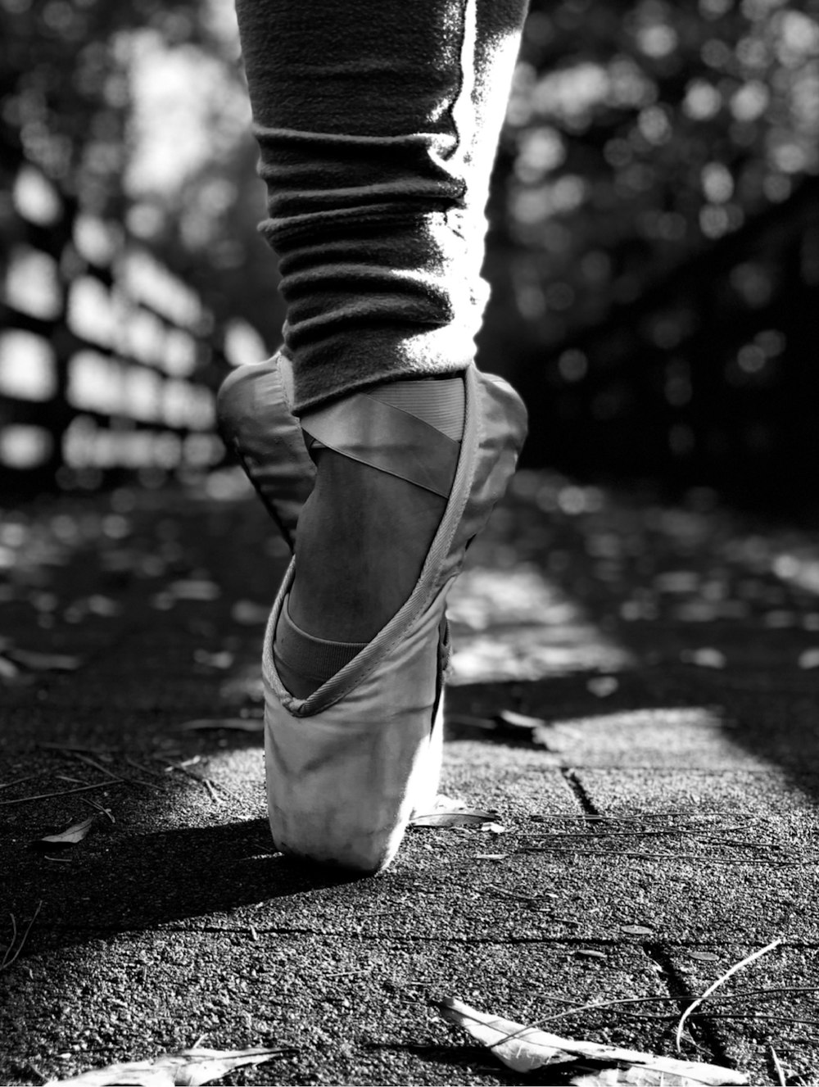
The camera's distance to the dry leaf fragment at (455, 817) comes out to 0.73m.
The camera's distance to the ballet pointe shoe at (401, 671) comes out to 0.66m.
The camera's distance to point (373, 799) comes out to 0.65m.
